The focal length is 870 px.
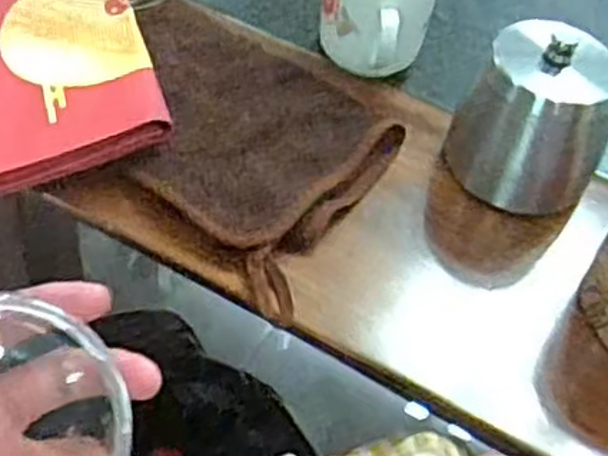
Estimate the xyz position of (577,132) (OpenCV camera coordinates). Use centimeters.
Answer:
(15.2, -5.4, 48.5)

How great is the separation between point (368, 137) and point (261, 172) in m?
0.070

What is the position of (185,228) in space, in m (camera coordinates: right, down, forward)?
(-0.063, -0.001, 0.459)

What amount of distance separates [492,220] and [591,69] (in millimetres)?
106

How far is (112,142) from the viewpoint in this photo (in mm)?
474

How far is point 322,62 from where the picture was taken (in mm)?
571

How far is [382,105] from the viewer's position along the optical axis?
1.823 feet

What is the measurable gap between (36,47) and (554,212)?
0.326 meters

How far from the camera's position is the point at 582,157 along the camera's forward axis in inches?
19.62

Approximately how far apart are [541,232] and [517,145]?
6.2 centimetres

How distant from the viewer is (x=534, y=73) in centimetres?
47.0

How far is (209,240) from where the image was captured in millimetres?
455

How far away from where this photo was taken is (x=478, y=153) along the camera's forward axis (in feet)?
1.659

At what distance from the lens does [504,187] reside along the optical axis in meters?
0.513

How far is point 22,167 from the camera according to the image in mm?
467

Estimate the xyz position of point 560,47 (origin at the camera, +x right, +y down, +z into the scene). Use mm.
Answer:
(139, -98, 468)
